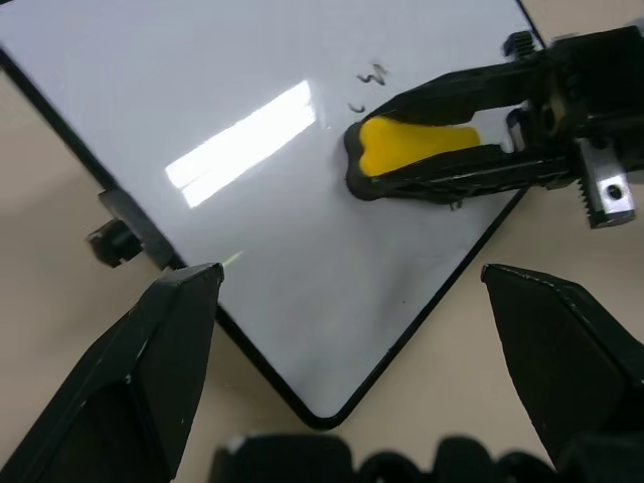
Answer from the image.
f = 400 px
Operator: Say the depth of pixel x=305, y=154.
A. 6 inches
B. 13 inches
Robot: A. 6 inches
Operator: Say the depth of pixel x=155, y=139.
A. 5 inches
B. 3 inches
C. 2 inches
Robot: A. 5 inches
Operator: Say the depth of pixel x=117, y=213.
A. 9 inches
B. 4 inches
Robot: B. 4 inches
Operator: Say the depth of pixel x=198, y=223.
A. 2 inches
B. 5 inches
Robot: B. 5 inches
